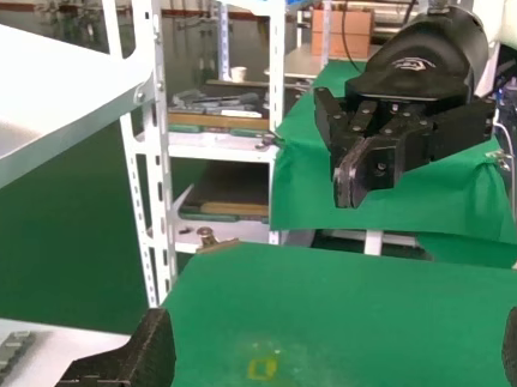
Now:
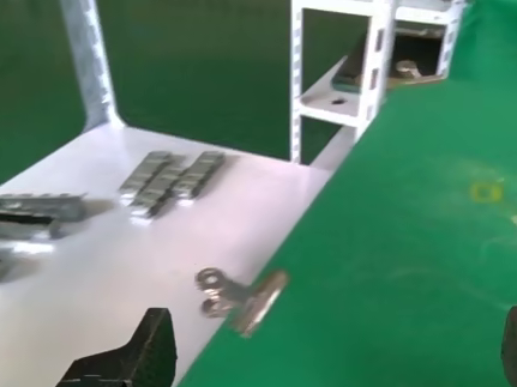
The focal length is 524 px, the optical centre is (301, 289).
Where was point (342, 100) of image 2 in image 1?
[188, 227]
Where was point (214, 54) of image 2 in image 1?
[68, 180]
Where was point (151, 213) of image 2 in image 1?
out of view
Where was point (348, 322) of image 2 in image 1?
out of view
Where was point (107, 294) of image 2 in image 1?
out of view
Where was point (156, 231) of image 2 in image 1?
out of view
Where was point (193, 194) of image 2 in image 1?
out of view
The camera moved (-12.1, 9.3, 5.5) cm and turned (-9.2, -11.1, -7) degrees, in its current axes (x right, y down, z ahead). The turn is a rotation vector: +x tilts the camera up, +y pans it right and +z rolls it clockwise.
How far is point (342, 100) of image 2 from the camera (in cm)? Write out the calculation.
Same point in image 1: (188, 227)
Lens distortion: small
Corrected for the turn = (188, 227) rotated by (9.2, 11.1, 7) degrees = (303, 134)
Shift in x = 303 - 342 = -39 px
Pixels from centre = 303 - 301 = 2 px
Depth = (focal length * move right - pixels from centre * move ahead) / shift = (524 * (-12.1) - 2 * 5.5) / (-39) = (-6340.4 - 11) / (-39) = -6351.4 / (-39) = 162.9 cm
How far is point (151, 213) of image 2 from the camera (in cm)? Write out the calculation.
Same point in image 1: out of view, so can't triangulate
Depth ≈ 63.9 cm
